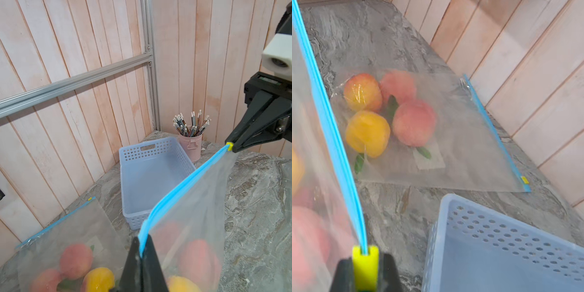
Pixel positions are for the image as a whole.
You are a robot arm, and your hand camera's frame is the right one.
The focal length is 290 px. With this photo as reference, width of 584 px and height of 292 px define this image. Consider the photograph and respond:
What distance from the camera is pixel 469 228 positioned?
1.503 ft

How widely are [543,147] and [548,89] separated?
10.5cm

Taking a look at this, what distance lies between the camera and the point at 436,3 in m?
0.688

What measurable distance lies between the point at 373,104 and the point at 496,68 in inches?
10.84

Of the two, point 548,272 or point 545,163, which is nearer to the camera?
point 548,272

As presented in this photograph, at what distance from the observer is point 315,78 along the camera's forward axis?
11.7 cm

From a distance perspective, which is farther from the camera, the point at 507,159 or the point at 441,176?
the point at 507,159

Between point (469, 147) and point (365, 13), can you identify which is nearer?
point (469, 147)

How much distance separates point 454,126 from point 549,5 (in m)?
0.250

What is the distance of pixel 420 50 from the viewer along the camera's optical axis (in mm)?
714

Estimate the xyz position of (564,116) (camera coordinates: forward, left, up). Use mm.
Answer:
(583, -206, 51)

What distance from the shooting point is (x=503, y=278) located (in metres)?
0.473

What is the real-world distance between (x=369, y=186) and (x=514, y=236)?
21.1 cm

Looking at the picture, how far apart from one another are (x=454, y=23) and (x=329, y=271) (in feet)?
2.000

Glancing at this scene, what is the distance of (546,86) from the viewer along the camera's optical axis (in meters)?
0.585

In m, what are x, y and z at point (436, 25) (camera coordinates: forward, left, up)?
(0.711, 0.006, 0.272)

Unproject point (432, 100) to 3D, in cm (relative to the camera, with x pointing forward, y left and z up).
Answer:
(63.1, 1.6, 9.0)

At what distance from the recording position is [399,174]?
50.2cm

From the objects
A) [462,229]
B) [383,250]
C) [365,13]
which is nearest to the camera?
[383,250]

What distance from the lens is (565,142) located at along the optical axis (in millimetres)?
597

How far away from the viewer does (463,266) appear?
0.459 metres

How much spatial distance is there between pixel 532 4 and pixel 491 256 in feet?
1.293

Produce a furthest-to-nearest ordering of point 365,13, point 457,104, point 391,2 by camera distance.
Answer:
point 391,2, point 365,13, point 457,104
